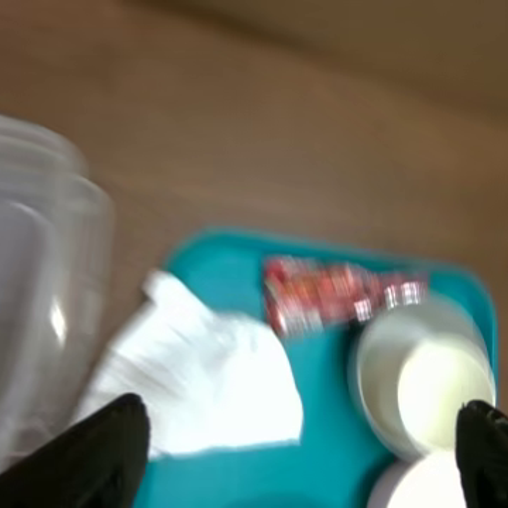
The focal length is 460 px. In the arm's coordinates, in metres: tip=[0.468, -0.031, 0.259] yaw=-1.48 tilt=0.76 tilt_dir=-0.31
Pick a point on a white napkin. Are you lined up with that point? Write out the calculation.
White napkin: pixel (198, 359)
Going straight down, the gripper lands at: (182, 377)
Error right in the image: about 0.010 m
Error up in the image: about 0.012 m
Image right, in the arm's axes = (cos(yaw), sin(yaw)) = (cos(-1.48), sin(-1.48)) = (0.091, -0.996)
Image up, in the arm's axes = (-sin(yaw), cos(yaw)) = (0.996, 0.091)
Move = error right * image right + error up * image up = 0.010 * (0.091, -0.996) + 0.012 * (0.996, 0.091) = (0.013, -0.009) m
Goal = tip + move = (0.468, -0.031) + (0.013, -0.009) = (0.481, -0.040) m
Distance to move = sqrt(0.013^2 + (-0.009)^2) = 0.016 m
Lined up (within 0.02 m)? 0.016 < 0.02, so yes
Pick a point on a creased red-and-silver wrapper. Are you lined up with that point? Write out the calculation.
Creased red-and-silver wrapper: pixel (321, 294)
Going straight down, the gripper lands at: (182, 377)
Error right in the image: about 0.106 m
Error up in the image: about 0.065 m
Image right, in the arm's axes = (cos(yaw), sin(yaw)) = (cos(-1.48), sin(-1.48)) = (0.091, -0.996)
Image up, in the arm's axes = (-sin(yaw), cos(yaw)) = (0.996, 0.091)
Move = error right * image right + error up * image up = 0.106 * (0.091, -0.996) + 0.065 * (0.996, 0.091) = (0.074, -0.100) m
Goal = tip + move = (0.468, -0.031) + (0.074, -0.100) = (0.542, -0.131) m
Distance to move = sqrt(0.074^2 + (-0.100)^2) = 0.124 m
Lined up (within 0.02 m)? 0.124 >= 0.02, so no
